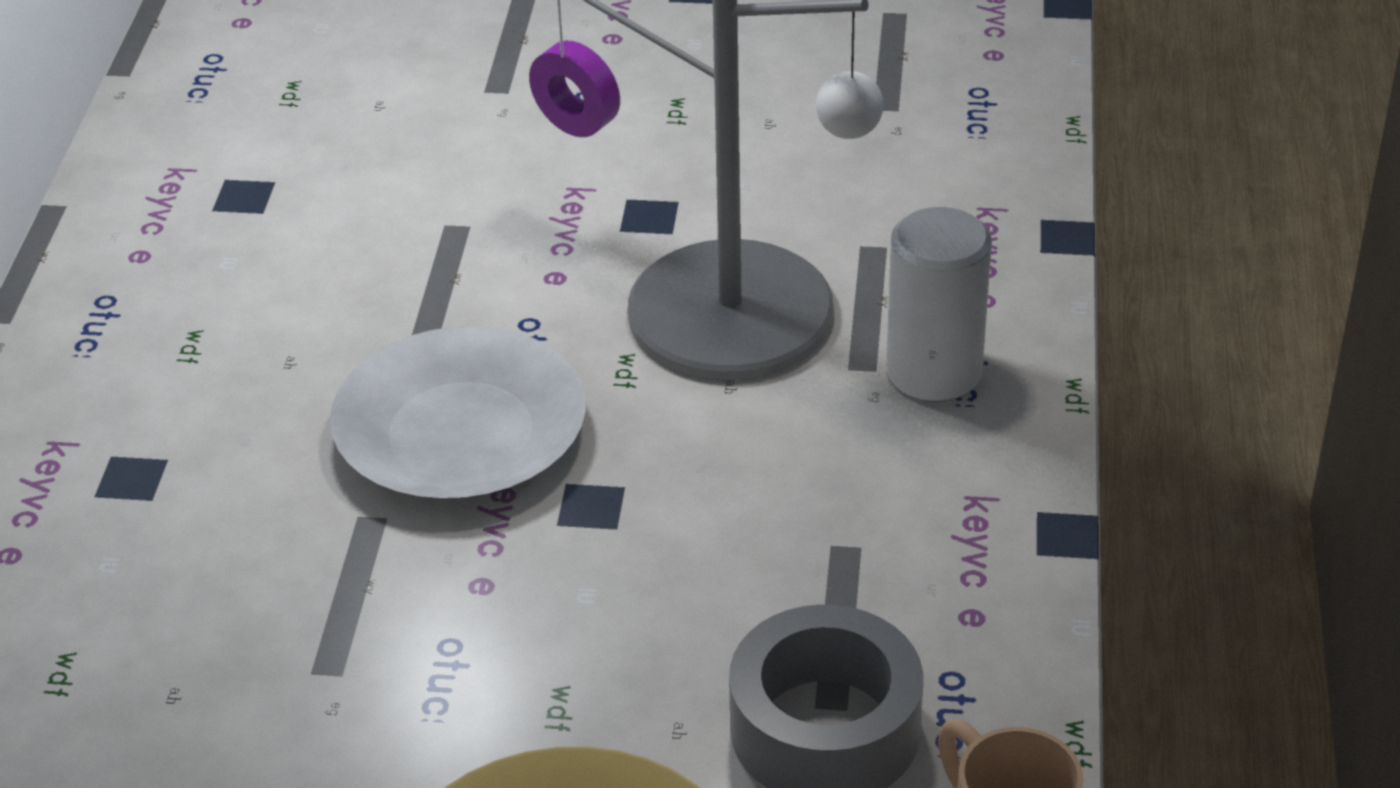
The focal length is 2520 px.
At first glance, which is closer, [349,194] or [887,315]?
[887,315]

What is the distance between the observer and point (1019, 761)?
1405 mm

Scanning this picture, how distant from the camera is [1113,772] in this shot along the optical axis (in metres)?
2.643

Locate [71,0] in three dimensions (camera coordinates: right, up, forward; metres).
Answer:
(-0.484, 0.303, 1.938)

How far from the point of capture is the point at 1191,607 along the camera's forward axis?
281.7 cm

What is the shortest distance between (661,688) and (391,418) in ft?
1.000

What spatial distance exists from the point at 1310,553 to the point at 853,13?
1517 millimetres

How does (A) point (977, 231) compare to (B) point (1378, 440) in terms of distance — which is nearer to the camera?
(A) point (977, 231)

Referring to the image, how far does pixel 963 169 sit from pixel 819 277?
184 mm

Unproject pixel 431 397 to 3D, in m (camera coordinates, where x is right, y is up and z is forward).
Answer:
(-0.183, -0.002, 1.718)

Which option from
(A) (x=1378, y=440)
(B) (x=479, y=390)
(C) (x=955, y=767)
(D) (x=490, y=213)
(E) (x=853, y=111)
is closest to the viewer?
(C) (x=955, y=767)

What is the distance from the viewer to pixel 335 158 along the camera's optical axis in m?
1.932

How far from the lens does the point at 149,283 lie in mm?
1824

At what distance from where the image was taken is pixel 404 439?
5.536ft

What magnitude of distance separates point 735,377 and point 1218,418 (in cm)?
145.5

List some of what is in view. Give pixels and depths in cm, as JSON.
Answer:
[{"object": "can", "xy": [937, 303], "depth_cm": 164.7}, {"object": "plate", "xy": [457, 412], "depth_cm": 170.6}]

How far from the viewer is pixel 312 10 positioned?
2087mm

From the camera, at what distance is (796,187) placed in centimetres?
189.2
